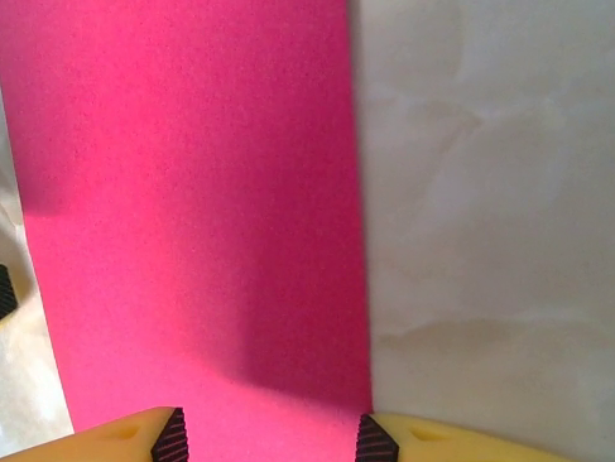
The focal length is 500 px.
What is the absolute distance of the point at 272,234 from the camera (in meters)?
0.092

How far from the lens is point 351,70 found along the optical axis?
0.077 m

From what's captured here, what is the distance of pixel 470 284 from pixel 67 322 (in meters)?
0.112

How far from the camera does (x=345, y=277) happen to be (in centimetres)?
8.6

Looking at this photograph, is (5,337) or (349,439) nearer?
(349,439)

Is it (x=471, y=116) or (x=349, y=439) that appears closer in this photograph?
(x=471, y=116)

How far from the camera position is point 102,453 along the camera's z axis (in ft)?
0.226

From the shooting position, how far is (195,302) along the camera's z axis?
10.7 cm

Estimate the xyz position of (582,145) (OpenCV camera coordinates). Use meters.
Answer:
(0.034, -0.011, 0.064)

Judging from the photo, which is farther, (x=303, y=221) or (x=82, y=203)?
(x=82, y=203)

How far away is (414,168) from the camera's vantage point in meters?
0.076

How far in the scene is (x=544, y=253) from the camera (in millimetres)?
70

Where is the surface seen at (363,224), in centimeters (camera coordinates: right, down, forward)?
(0.9, -0.1, 8.2)

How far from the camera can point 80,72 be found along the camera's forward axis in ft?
0.355

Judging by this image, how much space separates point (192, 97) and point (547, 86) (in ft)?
0.197

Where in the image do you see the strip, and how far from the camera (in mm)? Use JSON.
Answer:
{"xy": [187, 162], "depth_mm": 98}

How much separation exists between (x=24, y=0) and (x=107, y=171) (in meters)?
0.045

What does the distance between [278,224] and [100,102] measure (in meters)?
0.051
